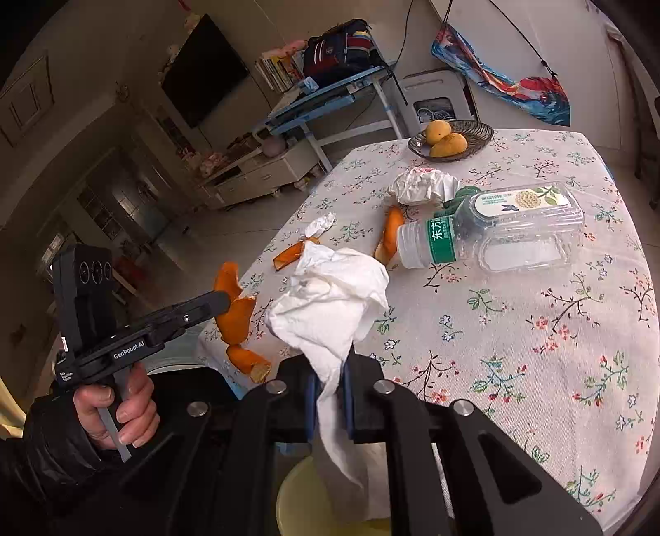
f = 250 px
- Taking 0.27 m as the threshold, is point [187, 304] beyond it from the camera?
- Nope
